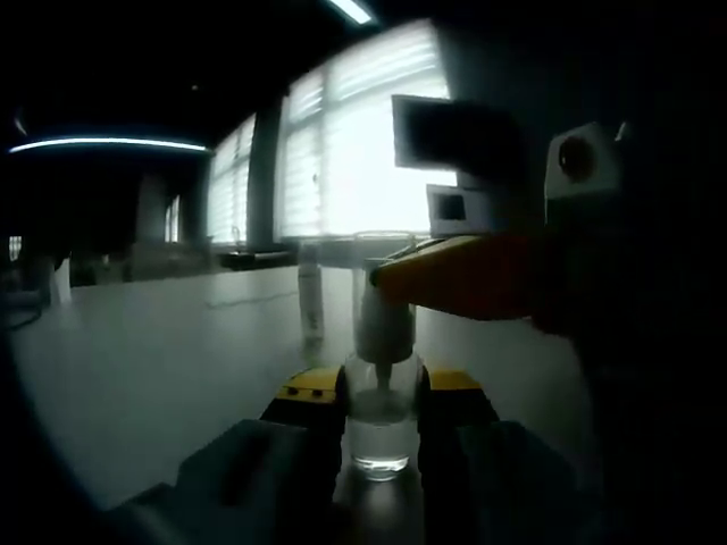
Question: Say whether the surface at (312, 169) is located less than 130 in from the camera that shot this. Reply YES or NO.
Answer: YES.

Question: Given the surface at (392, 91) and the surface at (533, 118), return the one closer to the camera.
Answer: I'd say the surface at (533, 118).

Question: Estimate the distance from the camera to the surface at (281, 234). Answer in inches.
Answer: Maybe 88.4 in.

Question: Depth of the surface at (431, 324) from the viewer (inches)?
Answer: The depth is 13.5 in.

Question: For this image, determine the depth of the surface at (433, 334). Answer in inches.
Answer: 11.7 in, roughly.

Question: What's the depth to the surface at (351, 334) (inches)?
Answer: Approximately 12.4 in.

